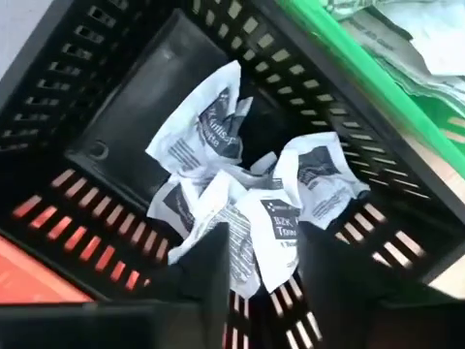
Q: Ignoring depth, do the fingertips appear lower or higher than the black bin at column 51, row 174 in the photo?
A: lower
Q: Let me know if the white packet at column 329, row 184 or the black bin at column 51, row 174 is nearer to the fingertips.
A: the white packet
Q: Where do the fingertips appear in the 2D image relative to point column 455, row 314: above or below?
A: above
